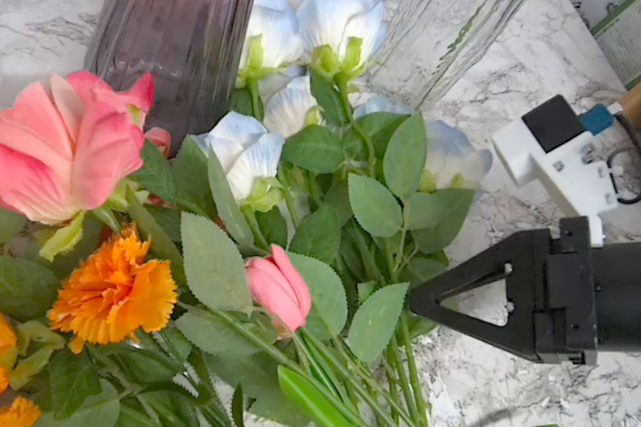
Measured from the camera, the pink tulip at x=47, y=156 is 23.4 cm away.
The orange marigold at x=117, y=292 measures 5.2 cm across.
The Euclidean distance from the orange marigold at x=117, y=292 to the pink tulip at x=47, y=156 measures 6.4 cm.
